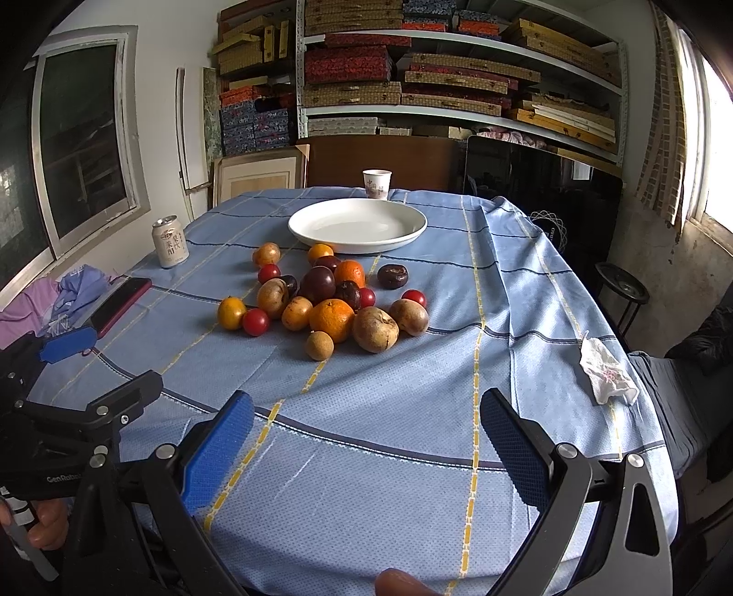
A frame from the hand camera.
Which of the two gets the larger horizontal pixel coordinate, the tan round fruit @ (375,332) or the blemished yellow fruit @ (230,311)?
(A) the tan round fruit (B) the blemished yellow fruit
A
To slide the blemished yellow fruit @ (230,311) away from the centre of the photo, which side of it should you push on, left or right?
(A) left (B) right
B
